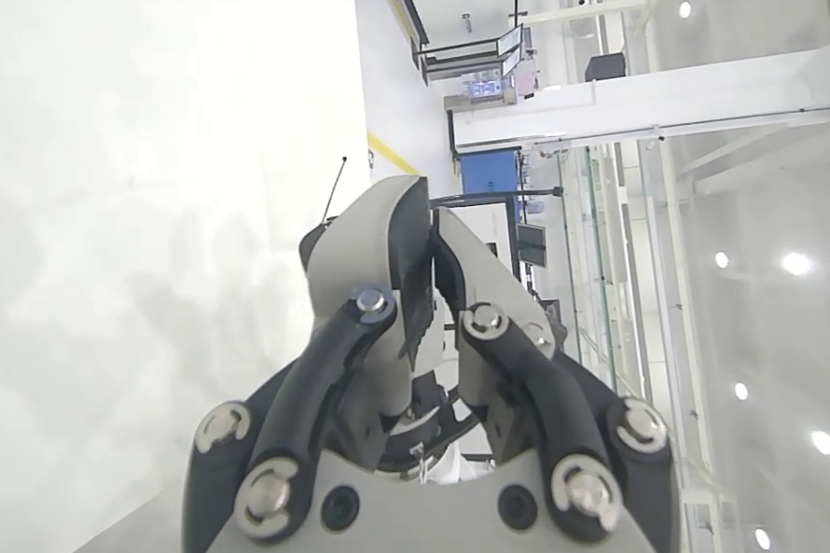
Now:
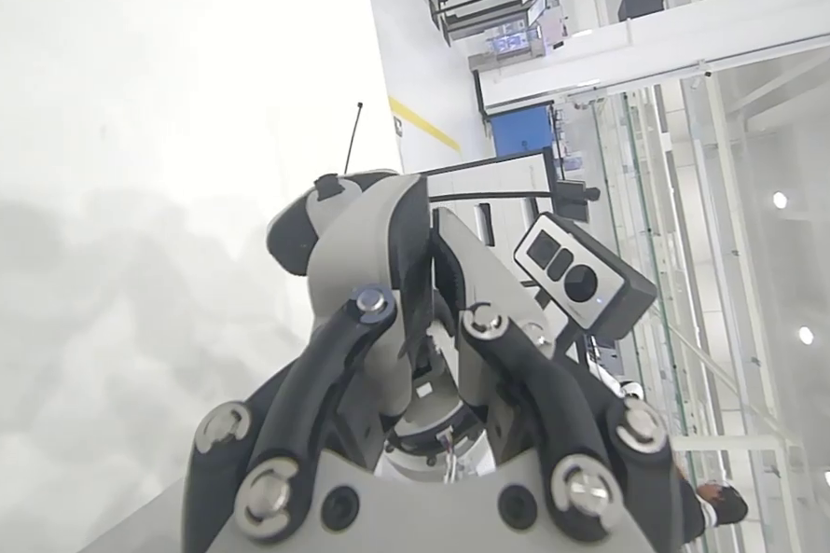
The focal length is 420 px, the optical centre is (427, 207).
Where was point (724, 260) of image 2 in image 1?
[669, 313]
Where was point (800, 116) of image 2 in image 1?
[741, 184]
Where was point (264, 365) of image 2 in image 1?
[236, 383]
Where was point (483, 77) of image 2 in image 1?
[457, 118]
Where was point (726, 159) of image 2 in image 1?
[674, 217]
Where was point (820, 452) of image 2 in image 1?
[750, 509]
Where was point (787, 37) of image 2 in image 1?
[731, 114]
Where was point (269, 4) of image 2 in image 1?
[272, 60]
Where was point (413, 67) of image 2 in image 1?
[390, 103]
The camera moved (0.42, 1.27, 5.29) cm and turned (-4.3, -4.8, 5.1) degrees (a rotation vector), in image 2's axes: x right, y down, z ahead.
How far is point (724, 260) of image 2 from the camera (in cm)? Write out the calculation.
Match in image 1: (669, 313)
Lens distortion: small
With the camera's turn undone = (669, 313) rotated by (4.3, 4.8, -5.1) degrees = (722, 261)
Parallax in x = 722 - 724 = -2 px, too small to triangulate
Depth by eye ≈ 416.4 cm
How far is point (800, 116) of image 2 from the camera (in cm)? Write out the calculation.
Match in image 1: (741, 184)
Lens distortion: small
With the camera's turn undone = (741, 184) rotated by (4.3, 4.8, -5.1) degrees = (798, 118)
Parallax in x = 798 - 800 = -2 px, too small to triangulate
Depth by eye ≈ 328.9 cm
